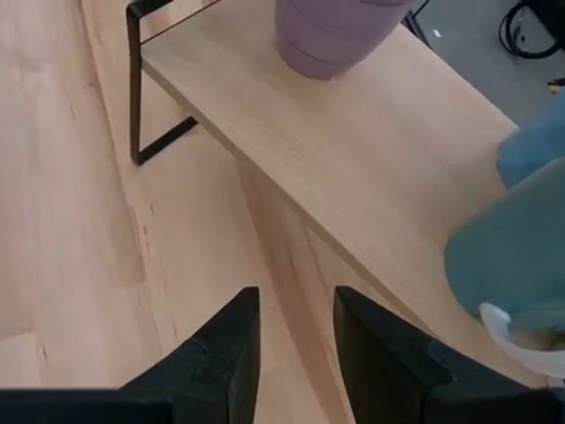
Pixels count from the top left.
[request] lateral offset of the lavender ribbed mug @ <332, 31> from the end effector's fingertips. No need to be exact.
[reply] right 33 mm
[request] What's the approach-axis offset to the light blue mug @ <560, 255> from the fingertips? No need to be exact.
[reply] 80 mm
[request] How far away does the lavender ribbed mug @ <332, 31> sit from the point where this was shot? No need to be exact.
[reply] 261 mm
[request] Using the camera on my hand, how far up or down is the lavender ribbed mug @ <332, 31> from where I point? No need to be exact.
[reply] up 84 mm
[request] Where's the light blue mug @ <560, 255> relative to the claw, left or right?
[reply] right
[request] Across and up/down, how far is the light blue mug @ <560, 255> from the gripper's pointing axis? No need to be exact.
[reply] right 130 mm and down 22 mm
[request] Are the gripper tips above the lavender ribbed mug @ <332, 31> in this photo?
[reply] no
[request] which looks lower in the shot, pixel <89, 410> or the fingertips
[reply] pixel <89, 410>
